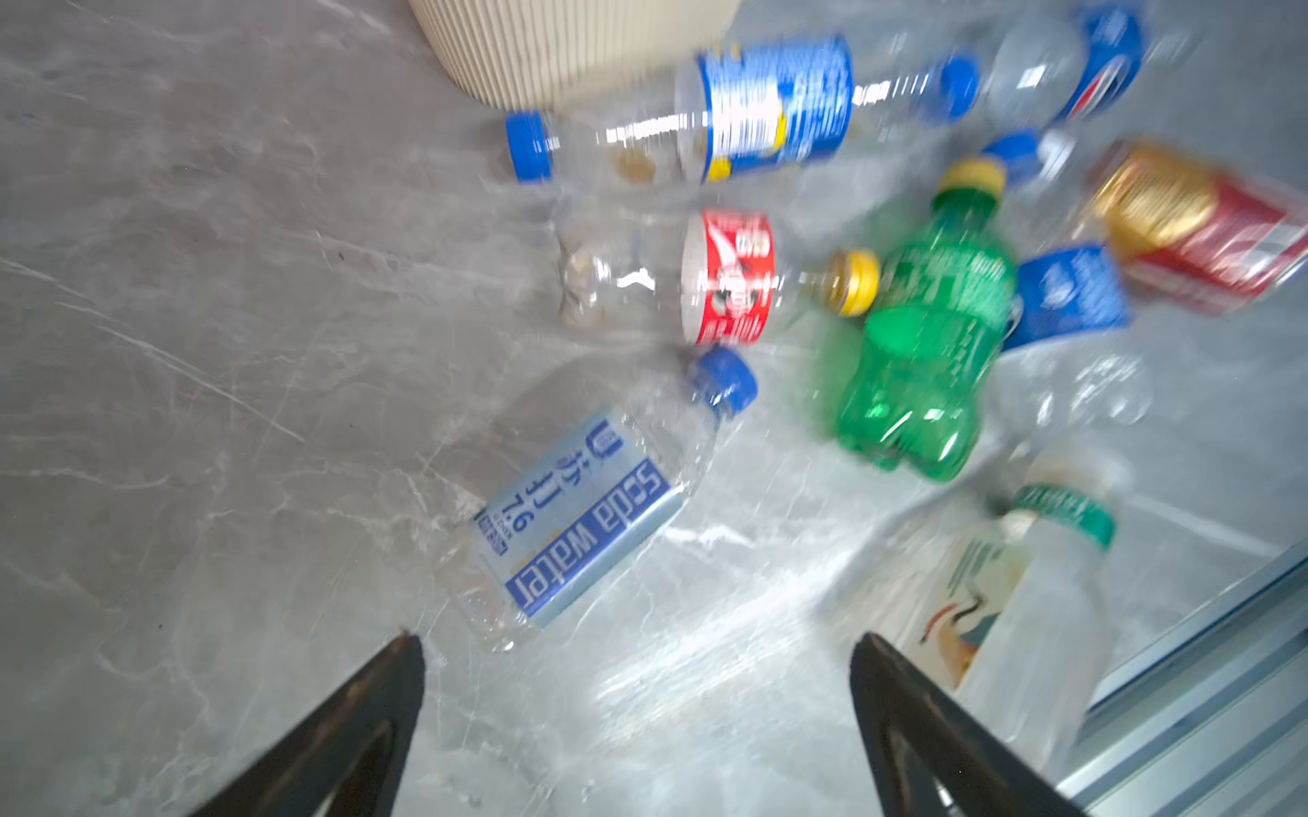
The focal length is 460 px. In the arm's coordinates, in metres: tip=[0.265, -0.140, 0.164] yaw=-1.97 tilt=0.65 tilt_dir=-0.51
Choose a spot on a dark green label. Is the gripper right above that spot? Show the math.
Dark green label: at (1065, 506)
Where the gripper would land: (613, 575)
Gap right in the image ≈ 0.224 m
Gap up in the image ≈ 0.024 m
Image right, in the arm's axes = (cos(yaw), sin(yaw)) = (cos(-1.97), sin(-1.97)) = (-0.389, -0.921)
Image up, in the arm's axes = (-sin(yaw), cos(yaw)) = (0.921, -0.389)
Move = gap right · image right + gap up · image up = 0.224 · (-0.389, -0.921) + 0.024 · (0.921, -0.389) = (-0.065, -0.216) m
Target = tip + move = (0.265, -0.140) + (-0.065, -0.216) = (0.200, -0.356) m
Distance to move = √((-0.065)² + (-0.216)²) = 0.226 m
Lined up (within 0.02 m)? 0.226 ≥ 0.02, so no
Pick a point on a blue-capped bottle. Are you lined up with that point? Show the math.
Blue-capped bottle: at (579, 508)
Where the gripper would land: (613, 575)
Gap right in the image ≈ -0.014 m
Gap up in the image ≈ 0.026 m
Image right, in the arm's axes = (cos(yaw), sin(yaw)) = (cos(-1.97), sin(-1.97)) = (-0.389, -0.921)
Image up, in the arm's axes = (-sin(yaw), cos(yaw)) = (0.921, -0.389)
Move = gap right · image right + gap up · image up = -0.014 · (-0.389, -0.921) + 0.026 · (0.921, -0.389) = (0.029, 0.003) m
Target = tip + move = (0.265, -0.140) + (0.029, 0.003) = (0.294, -0.137) m
Distance to move = √(0.029² + 0.003²) = 0.029 m
Lined up (within 0.02 m)? 0.029 ≥ 0.02, so no
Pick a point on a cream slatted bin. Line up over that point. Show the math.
Cream slatted bin: at (520, 52)
Where the gripper would land: (613, 575)
Gap right in the image ≈ -0.047 m
Gap up in the image ≈ 0.235 m
Image right, in the arm's axes = (cos(yaw), sin(yaw)) = (cos(-1.97), sin(-1.97)) = (-0.389, -0.921)
Image up, in the arm's axes = (-sin(yaw), cos(yaw)) = (0.921, -0.389)
Move = gap right · image right + gap up · image up = -0.047 · (-0.389, -0.921) + 0.235 · (0.921, -0.389) = (0.235, -0.048) m
Target = tip + move = (0.265, -0.140) + (0.235, -0.048) = (0.500, -0.188) m
Distance to move = √(0.235² + (-0.048)²) = 0.240 m
Lined up before the move (within 0.02 m)? 0.240 ≥ 0.02, so no
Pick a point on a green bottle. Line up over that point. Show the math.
Green bottle: at (933, 333)
Where the gripper would land: (613, 575)
Gap right in the image ≈ 0.152 m
Gap up in the image ≈ 0.101 m
Image right, in the arm's axes = (cos(yaw), sin(yaw)) = (cos(-1.97), sin(-1.97)) = (-0.389, -0.921)
Image up, in the arm's axes = (-sin(yaw), cos(yaw)) = (0.921, -0.389)
Move = gap right · image right + gap up · image up = 0.152 · (-0.389, -0.921) + 0.101 · (0.921, -0.389) = (0.034, -0.179) m
Target = tip + move = (0.265, -0.140) + (0.034, -0.179) = (0.299, -0.319) m
Distance to move = √(0.034² + (-0.179)²) = 0.182 m
Lined up before the move (within 0.02 m)? 0.182 ≥ 0.02, so no
